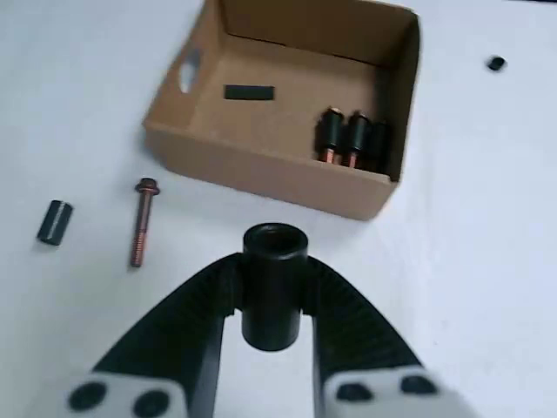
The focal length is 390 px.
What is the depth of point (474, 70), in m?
0.431
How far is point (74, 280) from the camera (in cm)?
30.2
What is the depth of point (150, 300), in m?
0.296
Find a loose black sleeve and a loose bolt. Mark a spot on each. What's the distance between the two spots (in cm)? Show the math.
Loose black sleeve: pixel (55, 222), depth: about 31.1 cm
Loose bolt: pixel (144, 222), depth: about 31.6 cm
Offset across the image: about 6.8 cm
Depth offset = 31.6 - 31.1 = 0.5 cm
Straight-line distance = sqrt(offset across the image^2 + depth offset^2) = sqrt(6.8^2 + 0.5^2) = 6.8 cm
